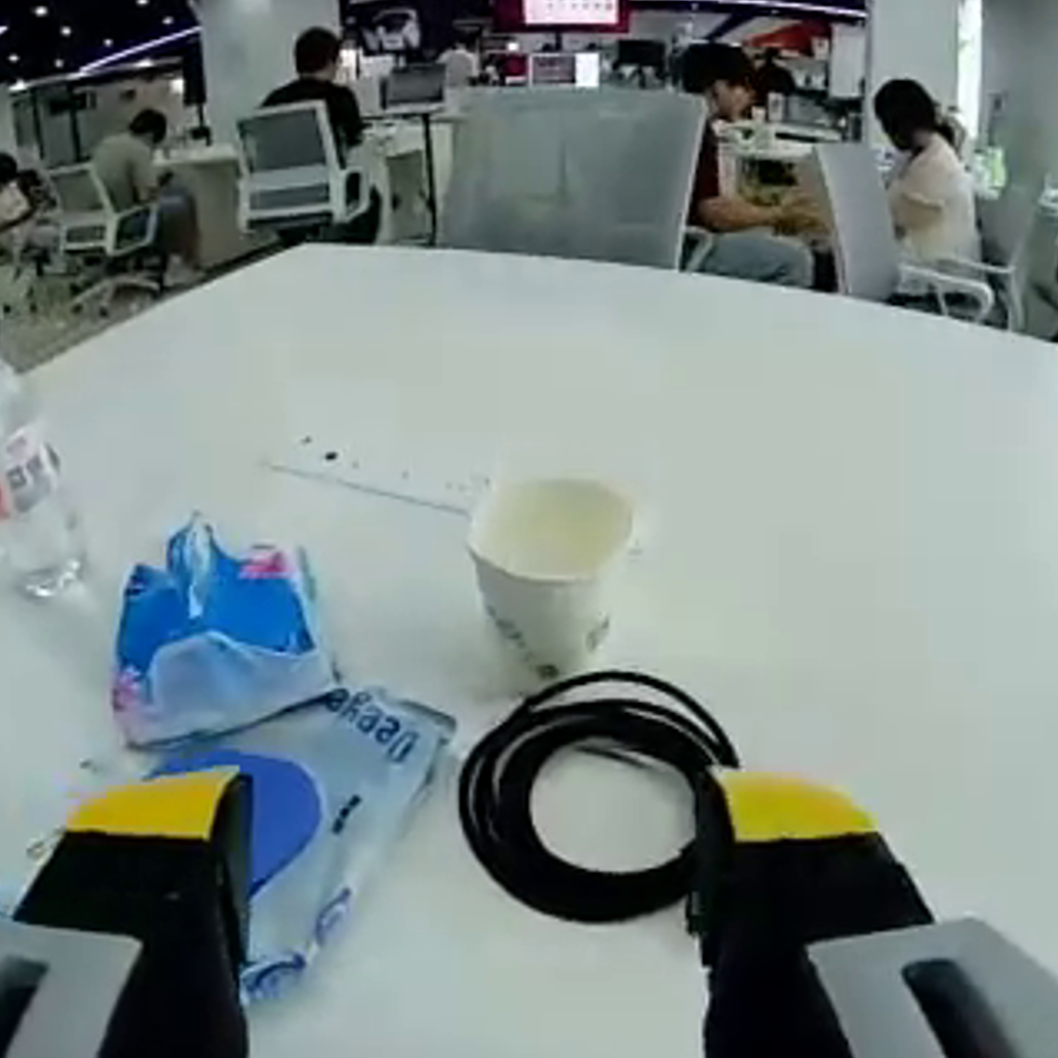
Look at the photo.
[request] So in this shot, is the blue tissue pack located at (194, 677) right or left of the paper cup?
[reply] left
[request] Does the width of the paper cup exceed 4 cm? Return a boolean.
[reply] true
